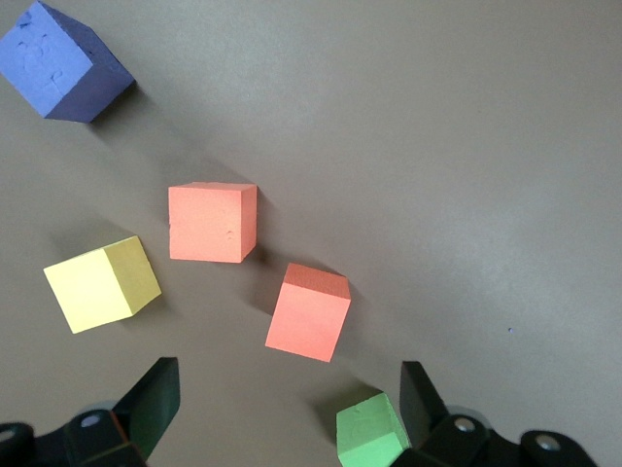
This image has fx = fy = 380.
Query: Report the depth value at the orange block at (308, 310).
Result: Around 32.0 cm.
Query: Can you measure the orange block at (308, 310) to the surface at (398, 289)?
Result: Around 10.6 cm.
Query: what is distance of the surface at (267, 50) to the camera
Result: Around 33.2 cm.
